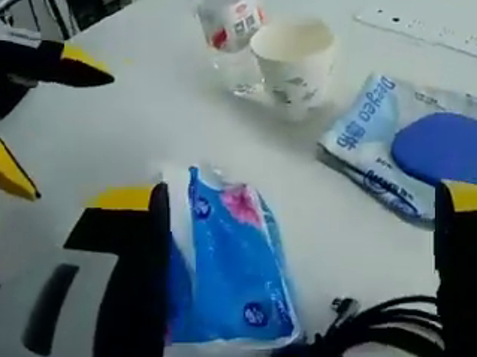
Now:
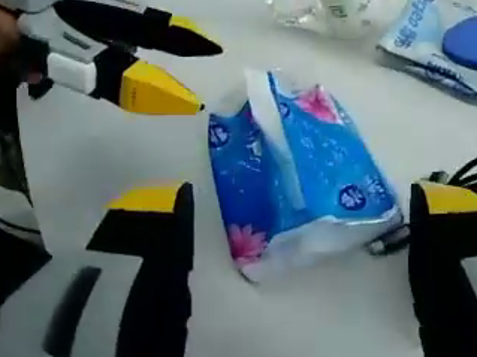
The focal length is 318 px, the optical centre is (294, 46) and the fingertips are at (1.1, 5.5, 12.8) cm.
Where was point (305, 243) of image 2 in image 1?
[202, 353]
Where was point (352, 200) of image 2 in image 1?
[254, 318]
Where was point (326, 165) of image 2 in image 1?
[234, 276]
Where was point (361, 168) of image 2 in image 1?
[269, 285]
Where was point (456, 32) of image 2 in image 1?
[411, 133]
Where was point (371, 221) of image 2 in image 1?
[264, 346]
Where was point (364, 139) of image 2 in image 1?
[284, 247]
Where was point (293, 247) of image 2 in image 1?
[192, 352]
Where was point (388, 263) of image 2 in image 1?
out of view
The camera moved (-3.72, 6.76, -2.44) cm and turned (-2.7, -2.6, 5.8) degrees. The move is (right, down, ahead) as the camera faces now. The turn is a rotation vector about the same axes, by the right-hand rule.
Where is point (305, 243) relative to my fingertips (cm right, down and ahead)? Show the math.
In image 1: (202, 353)
Lens distortion: too large to triangulate
Estimated depth ≈ 14.8 cm
Right of the camera ≈ 0.6 cm
Down from the camera ≈ 10.7 cm
Offset = (right, down, depth) - fingertips = (0.6, 10.7, 14.8) - (1.1, 5.5, 12.8) = (-0.5, 5.2, 2.0) cm
Is that point where the fingertips would close? no
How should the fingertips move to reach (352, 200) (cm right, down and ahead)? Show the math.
In image 1: (254, 318)
Lens distortion: too large to triangulate
Estimated depth ≈ 16.7 cm
Right of the camera ≈ 3.4 cm
Down from the camera ≈ 9.0 cm
Offset = (right, down, depth) - fingertips = (3.4, 9.0, 16.7) - (1.1, 5.5, 12.8) = (2.3, 3.5, 3.9) cm
Is that point where the fingertips would close? no
